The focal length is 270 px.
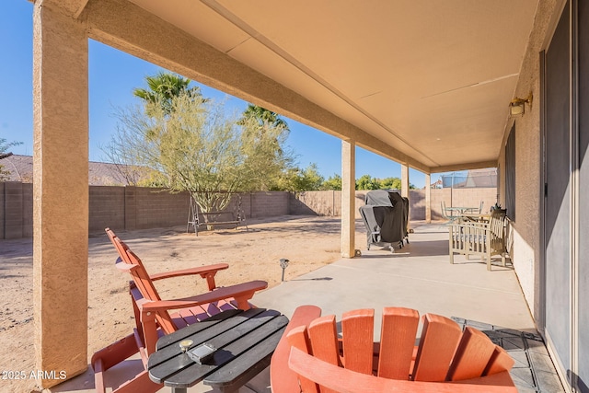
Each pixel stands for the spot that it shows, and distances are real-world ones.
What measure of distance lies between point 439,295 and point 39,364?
12.3 ft

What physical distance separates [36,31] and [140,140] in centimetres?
902

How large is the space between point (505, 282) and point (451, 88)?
285cm

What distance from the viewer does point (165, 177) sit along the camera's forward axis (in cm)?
1080

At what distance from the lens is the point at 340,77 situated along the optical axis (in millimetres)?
3359

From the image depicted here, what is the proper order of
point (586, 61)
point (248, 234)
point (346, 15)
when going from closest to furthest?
point (586, 61), point (346, 15), point (248, 234)

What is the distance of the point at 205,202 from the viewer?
11492 millimetres

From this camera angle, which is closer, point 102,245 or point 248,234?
point 102,245

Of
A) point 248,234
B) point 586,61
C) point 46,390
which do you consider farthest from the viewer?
point 248,234

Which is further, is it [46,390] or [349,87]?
[349,87]

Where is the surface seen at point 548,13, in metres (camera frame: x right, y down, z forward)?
(1.88, -1.35, 1.97)

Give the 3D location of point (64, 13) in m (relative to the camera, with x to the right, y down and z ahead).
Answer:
(-1.53, -1.22, 1.78)

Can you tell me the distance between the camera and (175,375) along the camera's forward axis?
1.13 m

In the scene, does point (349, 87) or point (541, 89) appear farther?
point (349, 87)

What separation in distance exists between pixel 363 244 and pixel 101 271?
6058 mm

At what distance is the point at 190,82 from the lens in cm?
1225

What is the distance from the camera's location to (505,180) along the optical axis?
6.74 metres

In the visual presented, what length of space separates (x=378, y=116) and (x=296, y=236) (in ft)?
18.2

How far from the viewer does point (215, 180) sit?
430 inches

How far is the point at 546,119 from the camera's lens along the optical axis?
2.21 m

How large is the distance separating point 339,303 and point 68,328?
7.89 feet

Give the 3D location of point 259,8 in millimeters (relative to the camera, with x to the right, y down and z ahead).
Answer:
(-283, -1499, 2133)

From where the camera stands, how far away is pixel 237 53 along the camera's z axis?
2830 millimetres
